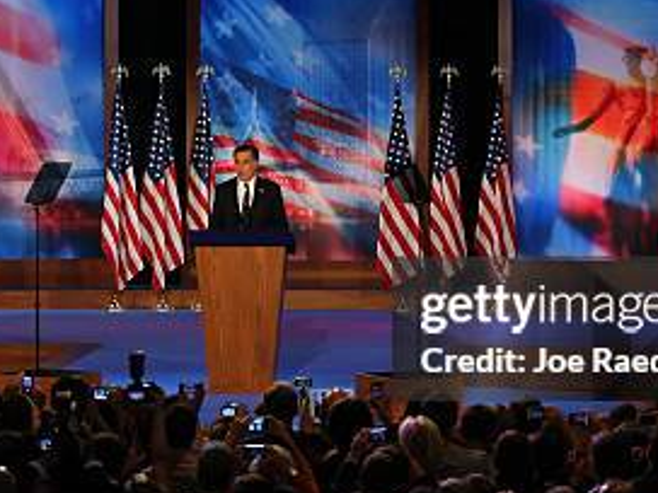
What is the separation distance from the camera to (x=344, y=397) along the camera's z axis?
31.1 ft

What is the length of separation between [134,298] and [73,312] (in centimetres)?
59

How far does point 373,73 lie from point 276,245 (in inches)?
307

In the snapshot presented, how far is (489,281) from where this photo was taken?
29.9 feet

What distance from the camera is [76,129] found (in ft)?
67.6

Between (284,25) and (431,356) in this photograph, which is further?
(284,25)

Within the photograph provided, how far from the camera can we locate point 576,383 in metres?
8.71

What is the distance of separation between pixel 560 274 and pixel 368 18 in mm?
12102

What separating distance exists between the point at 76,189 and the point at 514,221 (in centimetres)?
421

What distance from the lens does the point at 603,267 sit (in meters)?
9.30

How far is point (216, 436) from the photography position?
894 centimetres

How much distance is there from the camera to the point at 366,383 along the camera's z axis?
12868mm

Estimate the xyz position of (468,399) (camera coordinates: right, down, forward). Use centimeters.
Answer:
(78, 86, 1207)

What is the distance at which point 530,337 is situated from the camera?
8.54 metres

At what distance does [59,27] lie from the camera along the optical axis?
816 inches

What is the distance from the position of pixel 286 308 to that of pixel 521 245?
237 cm

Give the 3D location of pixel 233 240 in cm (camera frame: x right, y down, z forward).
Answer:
(-59, -4, 1314)

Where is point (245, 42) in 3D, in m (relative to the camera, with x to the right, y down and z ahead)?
(-0.81, -1.99, 20.75)

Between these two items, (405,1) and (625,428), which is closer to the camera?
(625,428)

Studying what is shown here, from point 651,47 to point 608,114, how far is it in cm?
77
